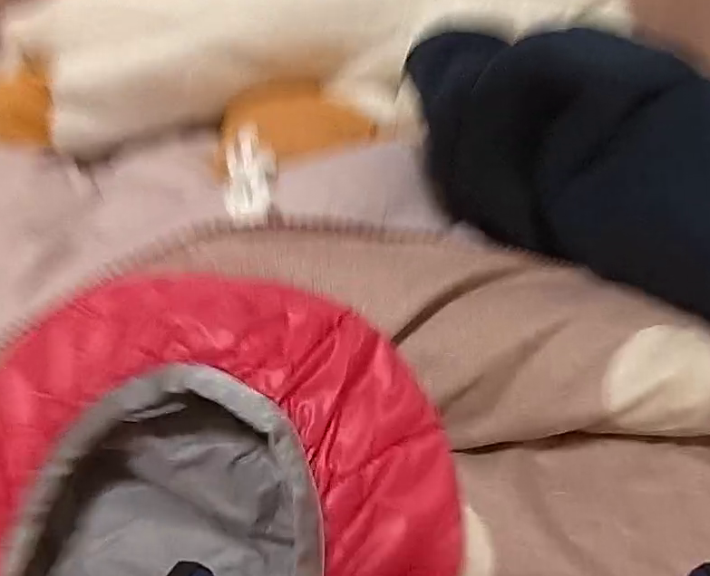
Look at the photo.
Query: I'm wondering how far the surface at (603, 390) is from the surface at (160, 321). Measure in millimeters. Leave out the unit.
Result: 166
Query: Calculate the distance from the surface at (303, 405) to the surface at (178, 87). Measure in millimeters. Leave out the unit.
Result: 267
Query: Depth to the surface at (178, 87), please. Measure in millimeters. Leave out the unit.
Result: 327
